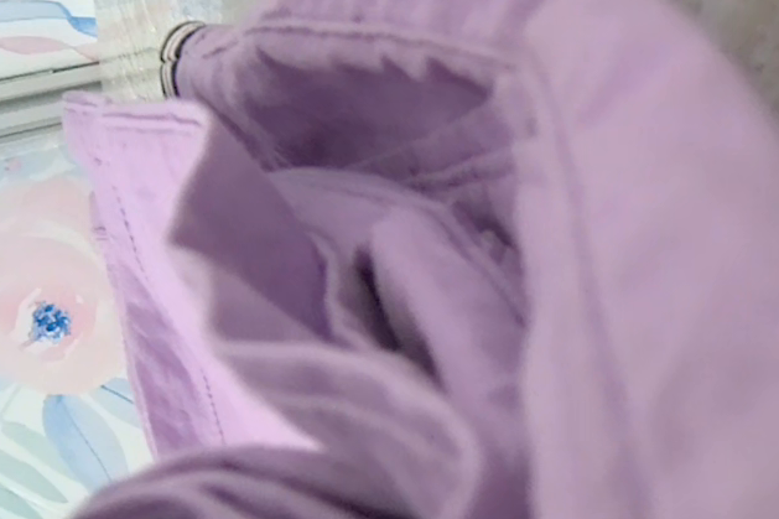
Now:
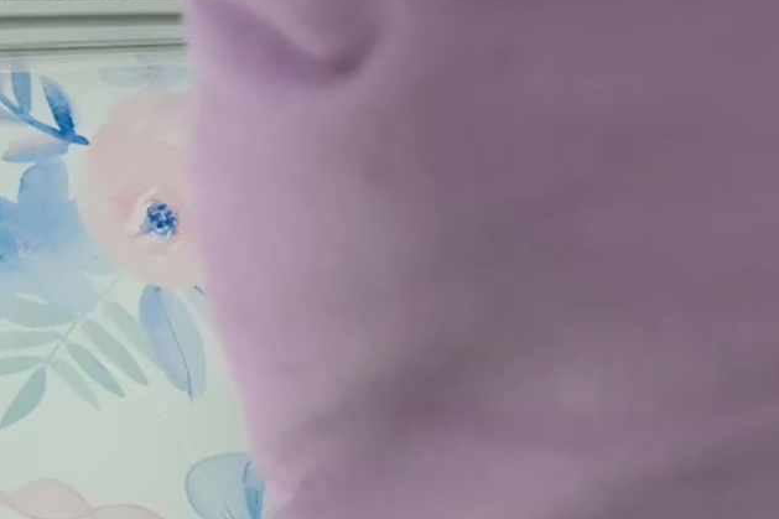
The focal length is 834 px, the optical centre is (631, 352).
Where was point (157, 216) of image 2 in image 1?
[45, 318]
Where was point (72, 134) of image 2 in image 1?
out of view
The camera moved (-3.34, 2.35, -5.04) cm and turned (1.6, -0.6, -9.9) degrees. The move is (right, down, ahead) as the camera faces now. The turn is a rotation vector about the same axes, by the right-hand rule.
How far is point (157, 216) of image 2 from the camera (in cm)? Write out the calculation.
Match in image 1: (45, 318)
Lens distortion: small, but non-square pixels can throw off triangulation
Estimated depth ≈ 65.8 cm
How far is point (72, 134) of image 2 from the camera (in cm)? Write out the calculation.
Match in image 1: out of view, so can't triangulate
Estimated depth ≈ 62.8 cm
